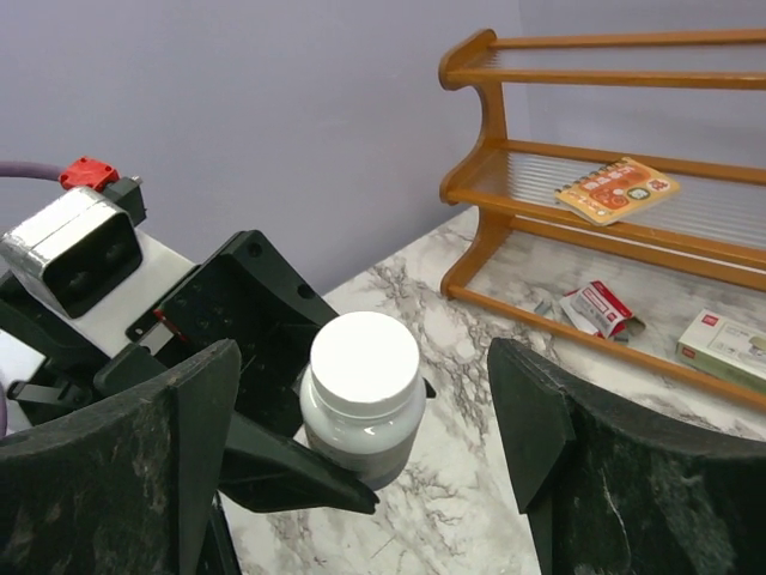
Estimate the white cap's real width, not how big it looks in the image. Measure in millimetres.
38
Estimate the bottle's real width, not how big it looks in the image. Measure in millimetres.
49
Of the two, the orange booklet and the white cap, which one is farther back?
orange booklet
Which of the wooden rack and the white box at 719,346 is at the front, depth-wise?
white box
